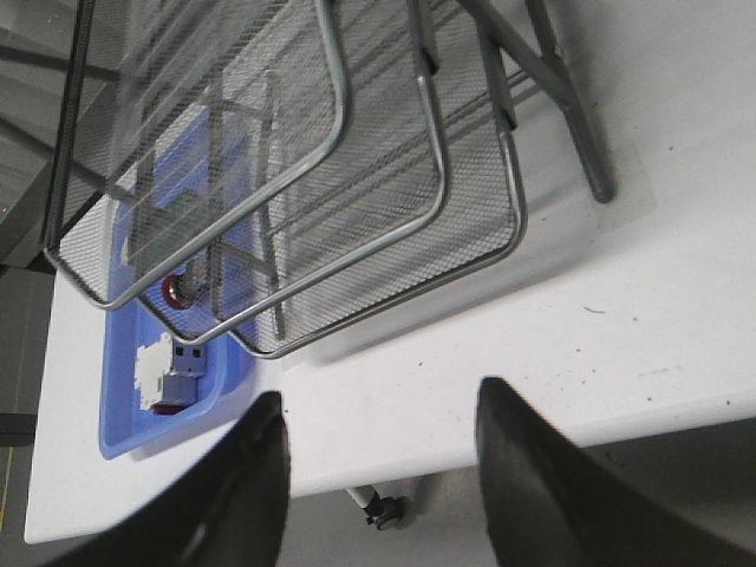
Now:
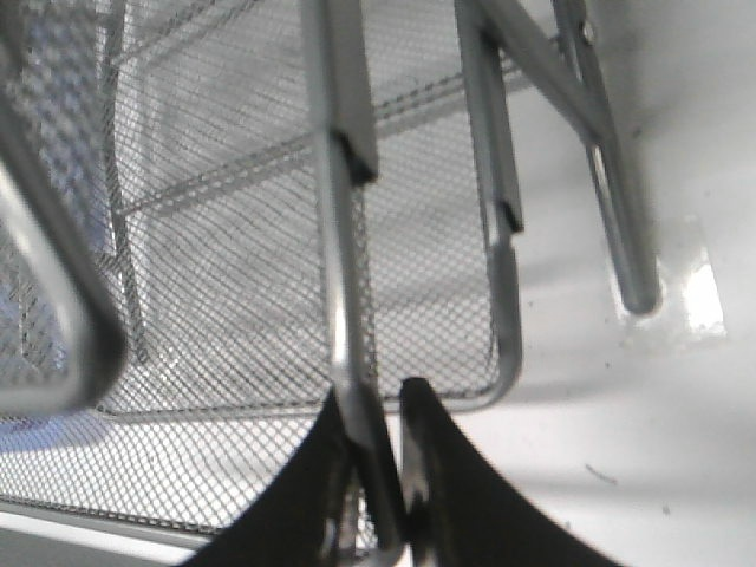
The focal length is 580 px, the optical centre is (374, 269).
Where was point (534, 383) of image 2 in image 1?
[549, 266]
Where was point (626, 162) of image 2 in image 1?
[590, 123]
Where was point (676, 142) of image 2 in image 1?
[616, 105]
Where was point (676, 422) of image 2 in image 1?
[634, 262]
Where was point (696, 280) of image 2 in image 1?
[635, 177]
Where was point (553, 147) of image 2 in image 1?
[548, 125]
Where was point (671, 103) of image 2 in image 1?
[611, 85]
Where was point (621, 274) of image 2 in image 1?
[591, 181]
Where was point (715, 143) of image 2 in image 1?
[637, 100]
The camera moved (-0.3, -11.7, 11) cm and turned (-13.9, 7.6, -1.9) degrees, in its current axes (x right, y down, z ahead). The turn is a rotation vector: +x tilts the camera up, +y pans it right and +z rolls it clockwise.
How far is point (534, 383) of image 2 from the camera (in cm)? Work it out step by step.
Same point in image 1: (549, 266)
Lens distortion: small
Without the rotation = (549, 266) rotated by (13.9, -7.6, 1.9) degrees = (474, 129)
Shift in y = 129 - 383 = -254 px
Pixels from centre = 129 - 269 = -140 px
Depth = (focal length · move down - pixels from centre · move ahead) / shift = (580 · (-11.7) - (-140) · 11) / (-254) = (-6786 - (-1540)) / (-254) = -5246 / (-254) = 20.7 cm
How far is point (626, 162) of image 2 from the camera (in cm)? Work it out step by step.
Same point in image 1: (590, 123)
Lens distortion: small
Without the rotation = (590, 123) rotated by (13.9, -7.6, 1.9) degrees = (529, -23)
Shift in y = -23 - 162 = -185 px
Pixels from centre = -23 - 269 = -292 px
Depth = (focal length · move down - pixels from centre · move ahead) / shift = (580 · (-11.7) - (-292) · 11) / (-185) = (-6786 - (-3212)) / (-185) = -3574 / (-185) = 19.3 cm
